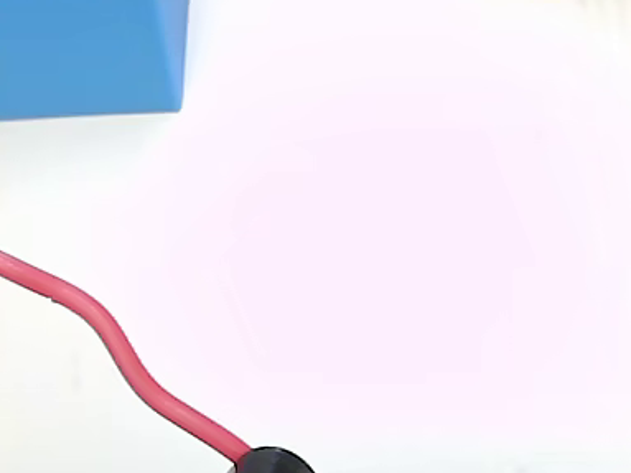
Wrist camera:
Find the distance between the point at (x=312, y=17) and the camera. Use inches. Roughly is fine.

11 inches.

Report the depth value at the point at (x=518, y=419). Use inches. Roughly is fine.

9 inches.

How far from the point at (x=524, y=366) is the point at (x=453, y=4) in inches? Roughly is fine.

4 inches.

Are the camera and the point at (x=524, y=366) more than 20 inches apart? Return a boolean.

False

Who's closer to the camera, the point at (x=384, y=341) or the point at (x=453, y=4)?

The point at (x=384, y=341).

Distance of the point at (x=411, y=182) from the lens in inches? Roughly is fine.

10 inches.

